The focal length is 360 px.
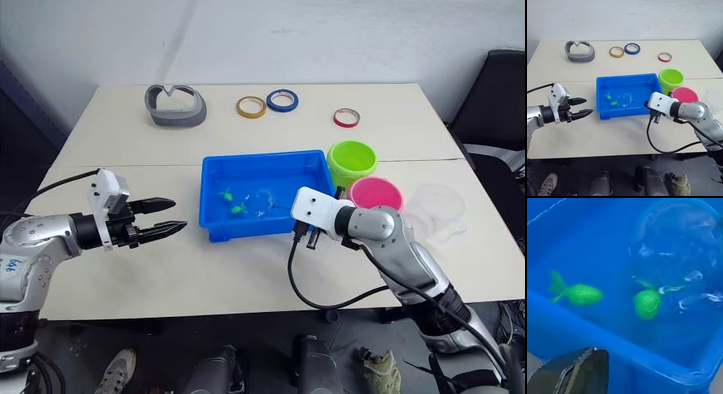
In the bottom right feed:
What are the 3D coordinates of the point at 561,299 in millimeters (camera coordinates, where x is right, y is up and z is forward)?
(-42, -3, 249)

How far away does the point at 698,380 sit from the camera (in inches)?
5.74

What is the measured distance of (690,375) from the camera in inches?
5.80

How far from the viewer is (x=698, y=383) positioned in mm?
145

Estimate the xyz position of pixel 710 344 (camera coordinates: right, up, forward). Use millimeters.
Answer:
(40, -22, 160)

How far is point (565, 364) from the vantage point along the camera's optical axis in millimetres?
77

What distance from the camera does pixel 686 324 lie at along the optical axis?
0.779 ft

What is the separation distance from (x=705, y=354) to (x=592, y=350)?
3.28 inches

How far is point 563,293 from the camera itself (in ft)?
0.82

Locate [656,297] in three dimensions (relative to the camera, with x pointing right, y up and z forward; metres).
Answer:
(0.020, -0.001, 0.233)

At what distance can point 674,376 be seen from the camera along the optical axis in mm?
146

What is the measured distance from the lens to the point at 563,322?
166mm

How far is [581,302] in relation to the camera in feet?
0.80
